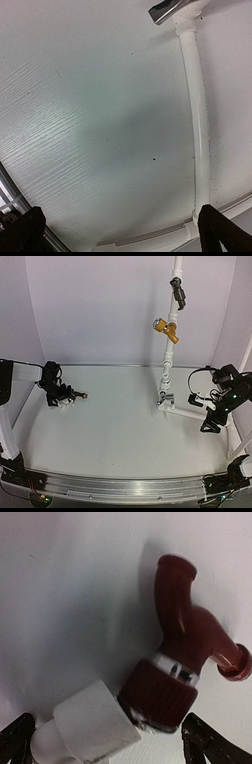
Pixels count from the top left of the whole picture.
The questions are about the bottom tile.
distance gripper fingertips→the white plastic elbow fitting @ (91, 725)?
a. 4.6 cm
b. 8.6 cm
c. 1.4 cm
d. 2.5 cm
d
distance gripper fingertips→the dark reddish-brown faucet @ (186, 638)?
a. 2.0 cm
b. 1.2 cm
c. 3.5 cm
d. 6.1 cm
d
